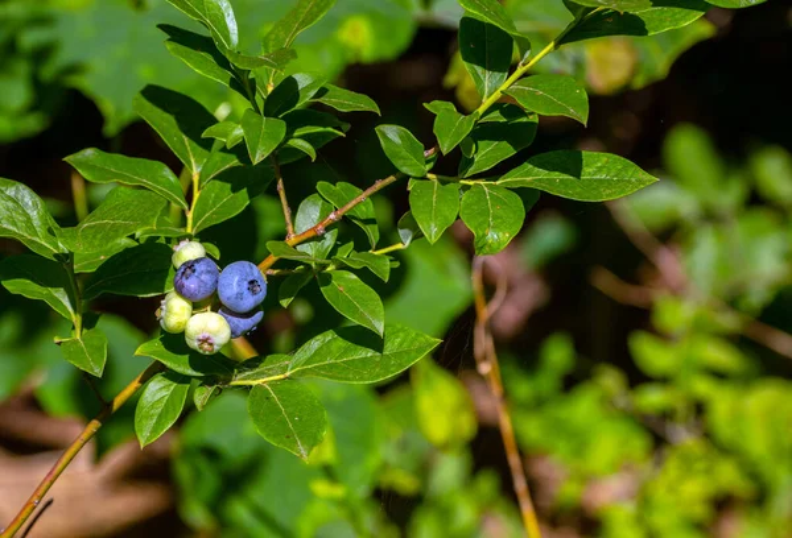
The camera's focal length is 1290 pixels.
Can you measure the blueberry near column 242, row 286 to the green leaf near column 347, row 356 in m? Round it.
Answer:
Around 0.04 m
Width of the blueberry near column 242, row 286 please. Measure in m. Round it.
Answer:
Around 0.01 m
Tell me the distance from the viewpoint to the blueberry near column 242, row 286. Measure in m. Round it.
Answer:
Around 0.29 m
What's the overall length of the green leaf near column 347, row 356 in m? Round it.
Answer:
Around 0.05 m
